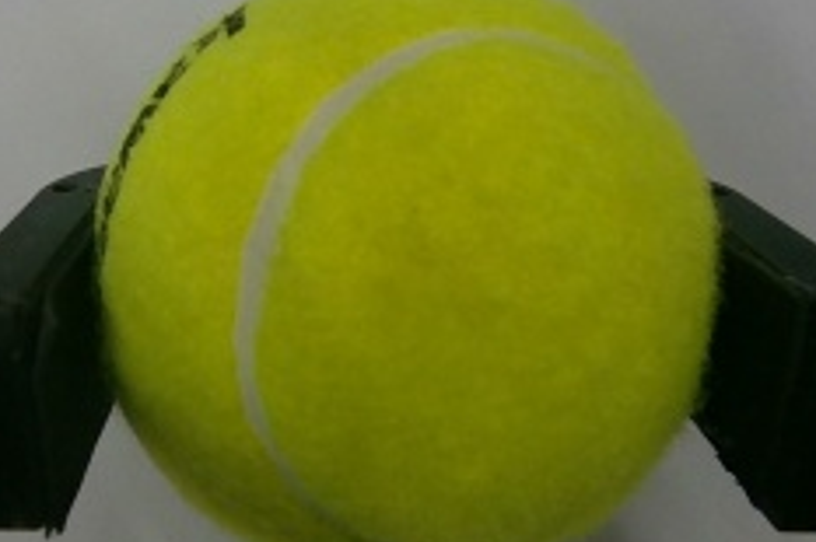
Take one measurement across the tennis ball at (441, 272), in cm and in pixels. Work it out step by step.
True size ≈ 5.7 cm
Endpoints: (103, 272), (712, 272)
Size in the image = 712 - 103 = 609 px
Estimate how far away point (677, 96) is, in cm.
12.5
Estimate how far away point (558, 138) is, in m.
0.06
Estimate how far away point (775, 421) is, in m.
0.07
